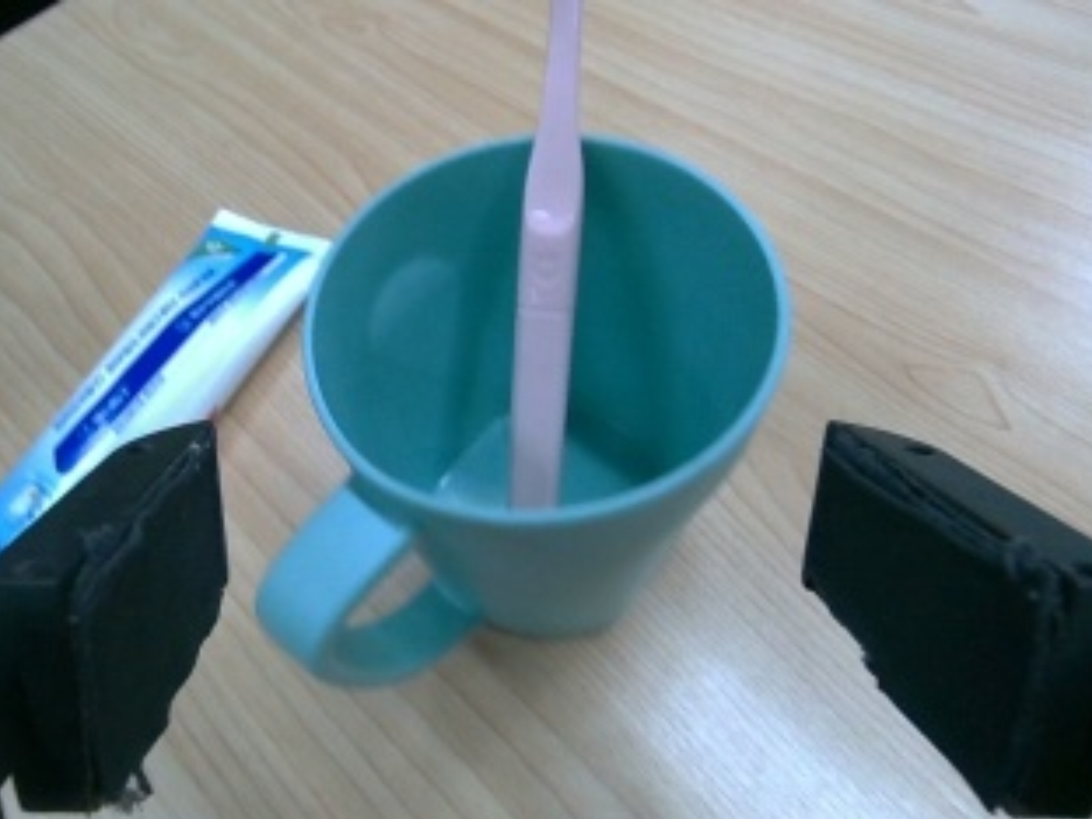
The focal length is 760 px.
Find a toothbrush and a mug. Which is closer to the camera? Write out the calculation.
Toothbrush: pixel (547, 264), depth ~ 15.6 cm
Mug: pixel (673, 348), depth ~ 18.3 cm
Comparison: 15.6 < 18.3
Closer: toothbrush
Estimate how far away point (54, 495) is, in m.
0.21
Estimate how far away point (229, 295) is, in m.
0.26
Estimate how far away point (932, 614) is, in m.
0.07
